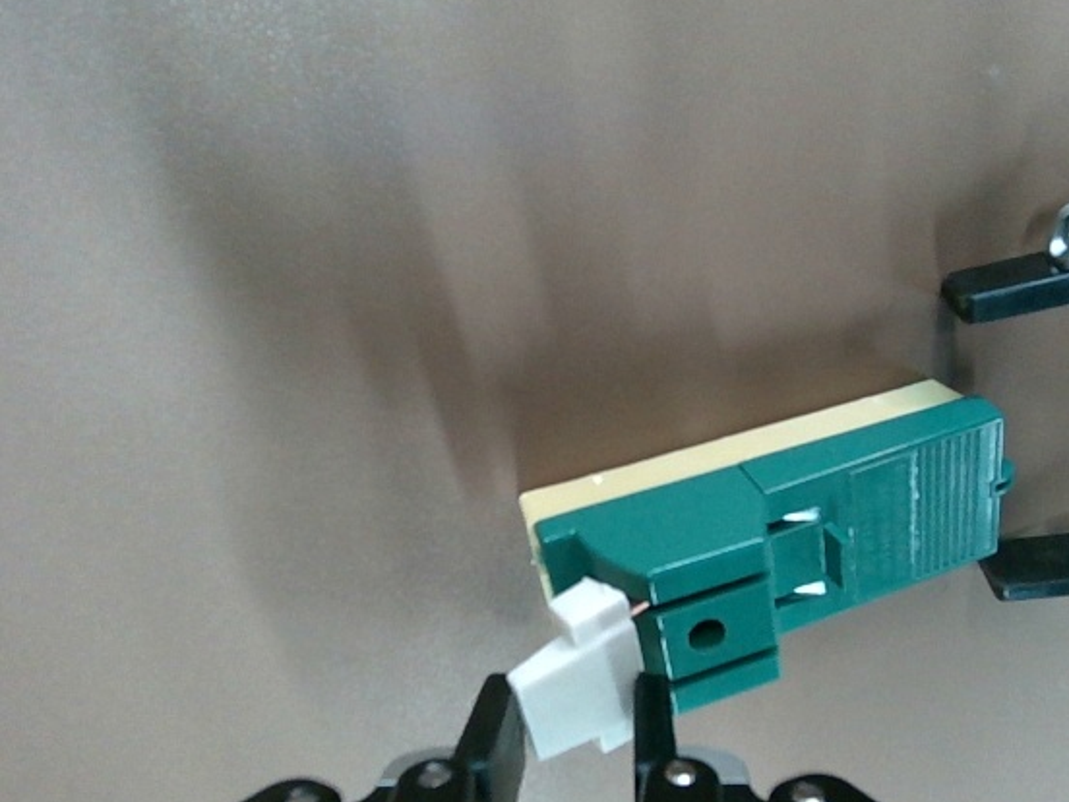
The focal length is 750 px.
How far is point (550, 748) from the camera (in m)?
0.16
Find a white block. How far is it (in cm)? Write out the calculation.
Location: (574, 688)
Opposite edges: (560, 595), (589, 739)
Span in the image = √((589 - 560)² + (739 - 595)²) = 147 px
True span ≈ 3.2 cm
Depth = focal length · true span / span in the image = 750 · 3.2 / 147 = 16.3 cm
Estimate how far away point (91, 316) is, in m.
0.15
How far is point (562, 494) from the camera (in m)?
0.19
